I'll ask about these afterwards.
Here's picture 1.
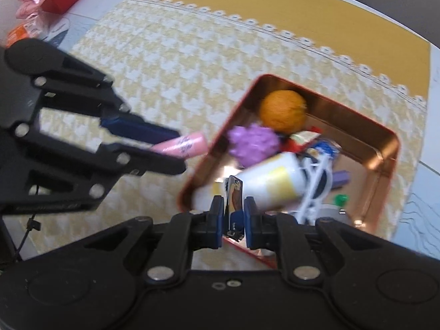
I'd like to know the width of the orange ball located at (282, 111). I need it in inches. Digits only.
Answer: 2.2
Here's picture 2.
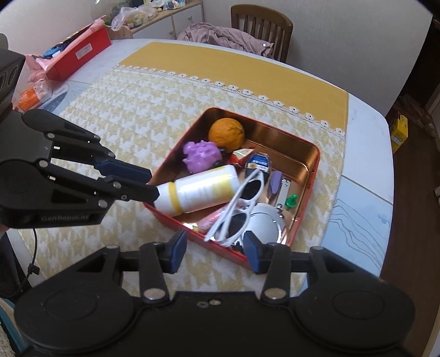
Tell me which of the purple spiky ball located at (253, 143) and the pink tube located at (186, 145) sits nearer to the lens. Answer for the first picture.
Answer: pink tube
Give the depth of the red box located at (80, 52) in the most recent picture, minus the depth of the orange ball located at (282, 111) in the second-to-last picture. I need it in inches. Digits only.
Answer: 11.1
